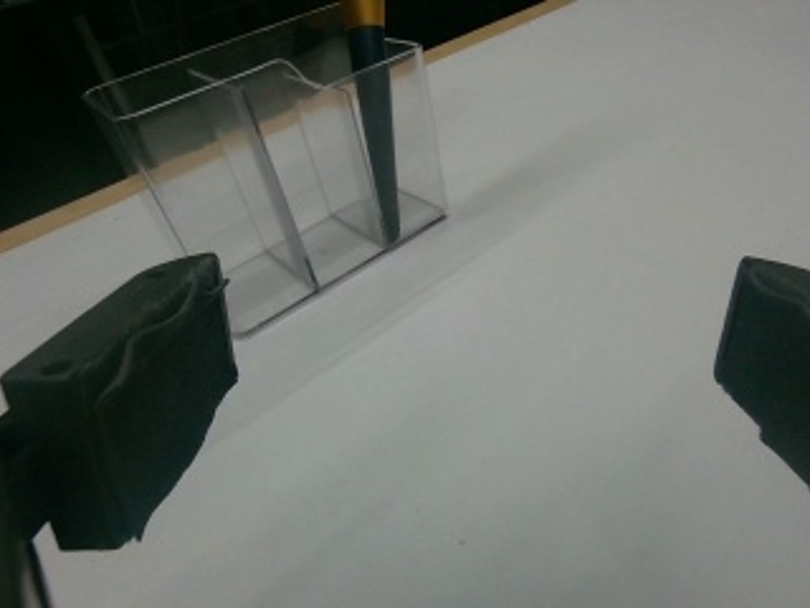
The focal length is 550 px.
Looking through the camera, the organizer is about 8 in away.
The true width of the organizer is 5 in.
